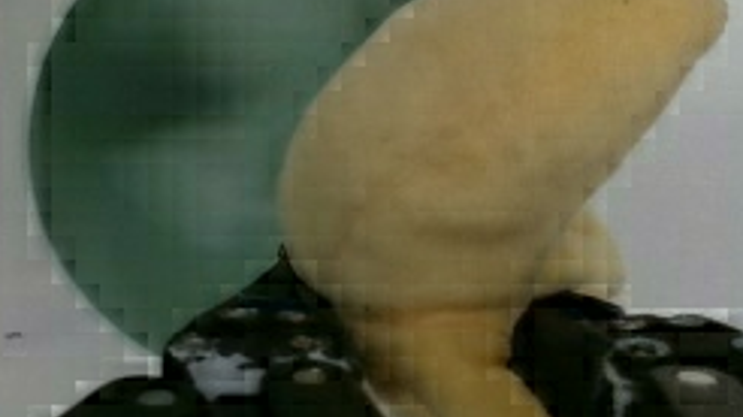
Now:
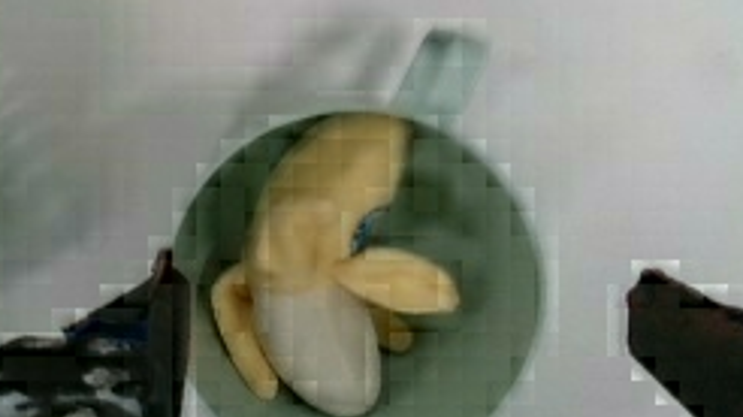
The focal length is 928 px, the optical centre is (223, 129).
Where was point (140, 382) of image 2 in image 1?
on the gripper
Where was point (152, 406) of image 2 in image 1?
on the gripper
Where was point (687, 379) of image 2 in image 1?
on the gripper
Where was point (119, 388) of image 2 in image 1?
on the gripper
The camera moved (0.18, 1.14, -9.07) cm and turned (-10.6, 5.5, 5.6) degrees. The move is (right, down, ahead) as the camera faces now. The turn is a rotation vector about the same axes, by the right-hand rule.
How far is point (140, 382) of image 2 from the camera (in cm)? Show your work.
Match in image 1: it moves with the camera, so can't triangulate
Depth by eye ≈ 11.3 cm
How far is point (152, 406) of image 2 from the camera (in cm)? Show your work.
Match in image 1: it moves with the camera, so can't triangulate
Depth by eye ≈ 11.1 cm
